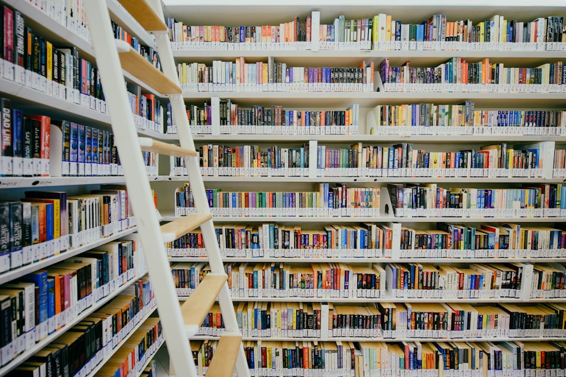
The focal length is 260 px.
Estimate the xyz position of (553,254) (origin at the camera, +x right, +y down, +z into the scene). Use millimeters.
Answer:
(2303, 565, 2222)

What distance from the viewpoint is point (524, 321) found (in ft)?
7.42

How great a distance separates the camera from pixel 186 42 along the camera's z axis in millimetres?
2105

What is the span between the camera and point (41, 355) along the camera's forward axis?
1.07 metres

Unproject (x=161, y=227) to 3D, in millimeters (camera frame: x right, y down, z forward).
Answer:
(-461, 149, 962)

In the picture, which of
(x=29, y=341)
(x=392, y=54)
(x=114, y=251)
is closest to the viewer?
(x=29, y=341)

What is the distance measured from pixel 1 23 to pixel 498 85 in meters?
3.07

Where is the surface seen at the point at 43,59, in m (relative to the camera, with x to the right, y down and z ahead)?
(-1.02, -0.55, 1.06)

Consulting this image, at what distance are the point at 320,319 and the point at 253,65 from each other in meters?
2.25

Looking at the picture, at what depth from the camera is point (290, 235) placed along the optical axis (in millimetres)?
2221

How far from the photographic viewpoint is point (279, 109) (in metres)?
2.18

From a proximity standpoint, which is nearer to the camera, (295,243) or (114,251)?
(114,251)

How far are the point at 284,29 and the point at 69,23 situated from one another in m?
1.48

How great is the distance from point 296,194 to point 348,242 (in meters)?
0.62

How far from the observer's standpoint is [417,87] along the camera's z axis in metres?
2.16

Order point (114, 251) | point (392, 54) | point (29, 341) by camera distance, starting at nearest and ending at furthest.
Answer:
point (29, 341)
point (114, 251)
point (392, 54)

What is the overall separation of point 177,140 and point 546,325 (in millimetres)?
3634

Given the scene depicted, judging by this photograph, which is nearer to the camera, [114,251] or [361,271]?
[114,251]

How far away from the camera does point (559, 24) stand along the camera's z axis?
2109 millimetres

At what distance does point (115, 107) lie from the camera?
0.79 m

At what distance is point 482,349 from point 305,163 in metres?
2.23

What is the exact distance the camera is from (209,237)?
129cm

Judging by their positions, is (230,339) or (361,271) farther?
(361,271)
